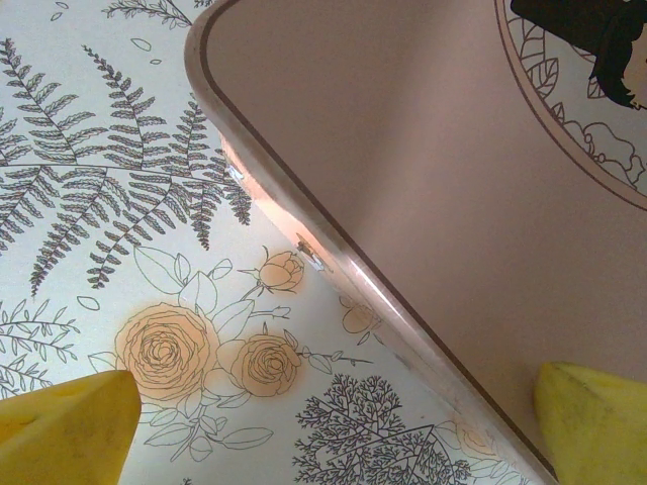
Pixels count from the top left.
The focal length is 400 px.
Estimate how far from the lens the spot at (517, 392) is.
99 mm.
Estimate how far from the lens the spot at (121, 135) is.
162 mm.
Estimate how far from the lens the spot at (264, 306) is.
167 mm.
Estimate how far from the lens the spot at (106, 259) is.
158 mm.
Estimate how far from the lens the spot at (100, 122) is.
161 mm.
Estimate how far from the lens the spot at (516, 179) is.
120 mm.
